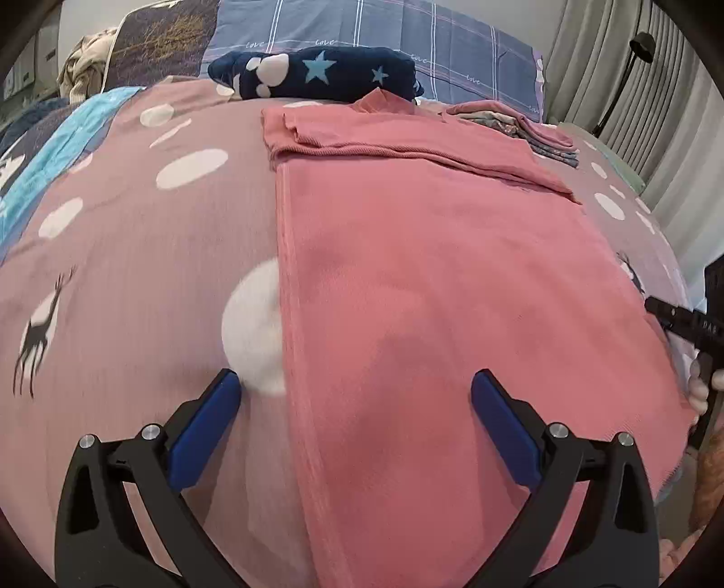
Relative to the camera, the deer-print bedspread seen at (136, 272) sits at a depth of 12 cm.
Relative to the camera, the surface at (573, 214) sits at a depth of 25 cm.
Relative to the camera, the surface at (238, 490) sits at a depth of 7 cm.
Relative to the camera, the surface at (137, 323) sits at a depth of 10 cm.
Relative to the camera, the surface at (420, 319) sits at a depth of 13 cm.
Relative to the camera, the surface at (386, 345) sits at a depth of 12 cm.
